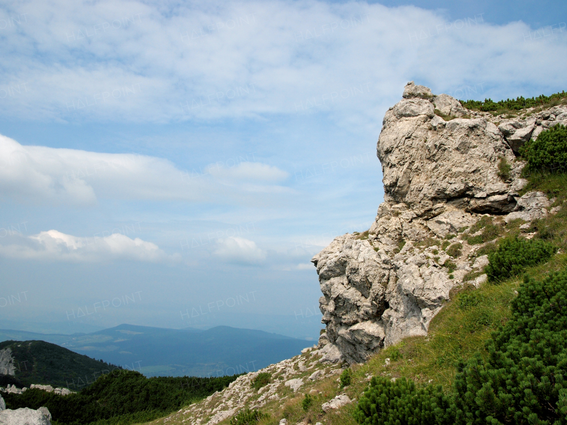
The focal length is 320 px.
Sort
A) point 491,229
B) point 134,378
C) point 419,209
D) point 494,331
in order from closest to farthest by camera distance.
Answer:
point 494,331, point 491,229, point 419,209, point 134,378

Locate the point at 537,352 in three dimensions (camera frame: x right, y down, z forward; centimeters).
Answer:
(485, 267, 595)

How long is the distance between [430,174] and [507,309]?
13.5 metres

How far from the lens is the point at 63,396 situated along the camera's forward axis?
38290 millimetres

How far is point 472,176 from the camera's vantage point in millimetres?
20213

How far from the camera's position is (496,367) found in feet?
20.9

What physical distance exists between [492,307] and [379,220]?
1265cm

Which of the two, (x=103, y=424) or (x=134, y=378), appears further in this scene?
(x=134, y=378)

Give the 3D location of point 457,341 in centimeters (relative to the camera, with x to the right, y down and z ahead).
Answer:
(566, 419, 1023)

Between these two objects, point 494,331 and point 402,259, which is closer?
point 494,331

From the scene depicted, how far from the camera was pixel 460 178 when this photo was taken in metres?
20.5

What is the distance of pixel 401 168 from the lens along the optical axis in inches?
875

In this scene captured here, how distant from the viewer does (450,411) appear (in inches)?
234

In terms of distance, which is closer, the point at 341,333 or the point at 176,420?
the point at 341,333

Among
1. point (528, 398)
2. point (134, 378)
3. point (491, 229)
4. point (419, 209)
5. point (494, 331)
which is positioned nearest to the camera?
point (528, 398)

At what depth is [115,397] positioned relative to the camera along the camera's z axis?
1615 inches

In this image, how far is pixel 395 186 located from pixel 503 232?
754 cm

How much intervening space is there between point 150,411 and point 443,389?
40221mm

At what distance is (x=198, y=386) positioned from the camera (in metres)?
43.9

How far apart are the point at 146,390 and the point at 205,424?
75.5ft

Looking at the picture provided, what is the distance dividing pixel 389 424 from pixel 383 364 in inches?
208

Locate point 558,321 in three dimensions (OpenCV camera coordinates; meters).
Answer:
(5.92, 2.36, 6.71)

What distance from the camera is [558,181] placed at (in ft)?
55.6
